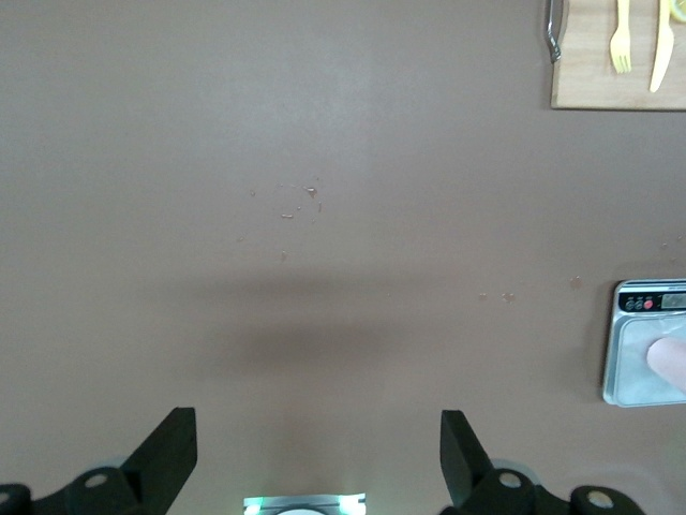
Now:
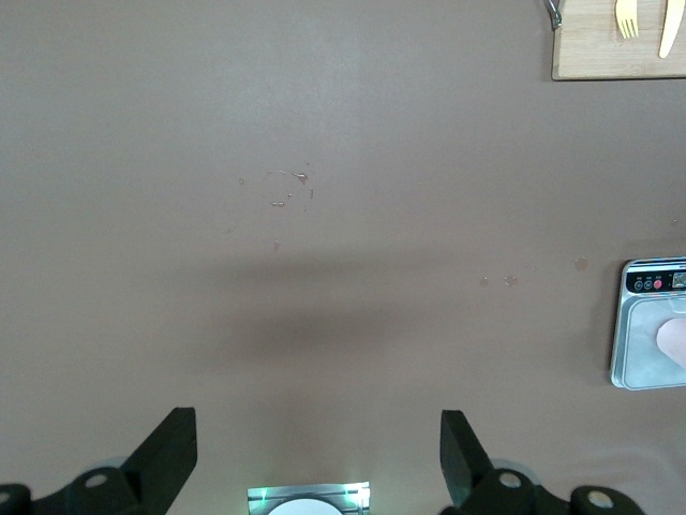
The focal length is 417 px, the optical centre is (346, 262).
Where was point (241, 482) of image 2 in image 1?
[238, 491]
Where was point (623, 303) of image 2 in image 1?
[615, 322]
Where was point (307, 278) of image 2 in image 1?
[312, 289]
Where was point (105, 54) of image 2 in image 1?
[128, 67]
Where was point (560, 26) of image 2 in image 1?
[558, 59]
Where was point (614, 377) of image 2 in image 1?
[606, 393]
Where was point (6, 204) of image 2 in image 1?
[22, 207]
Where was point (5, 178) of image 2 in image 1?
[23, 182]
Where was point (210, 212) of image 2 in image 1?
[221, 222]
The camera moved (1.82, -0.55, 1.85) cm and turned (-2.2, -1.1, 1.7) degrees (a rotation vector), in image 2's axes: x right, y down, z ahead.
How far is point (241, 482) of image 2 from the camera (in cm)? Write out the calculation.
Same point in image 1: (238, 491)
Lens distortion: small
Corrected for the turn = (238, 491) rotated by (2.2, 1.1, -1.7) degrees = (255, 472)
Shift in x = 255 − 241 = 14 px
Pixels from centre = 255 − 346 = -91 px
Depth = (focal length × move right − pixels from centre × move ahead) ÷ shift = (417 × 1.82 − (-91) × 1.85) ÷ 14 = (758.94 − (-168.35)) ÷ 14 = 927.29 ÷ 14 = 66.2 cm
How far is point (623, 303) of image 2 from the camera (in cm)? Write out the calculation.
Same point in image 1: (615, 322)
Lens distortion: small
Corrected for the turn = (615, 322) rotated by (2.2, 1.1, -1.7) degrees = (627, 298)
Shift in y = 298 − 303 = -5 px, too small to triangulate
Depth ≈ 60.1 cm
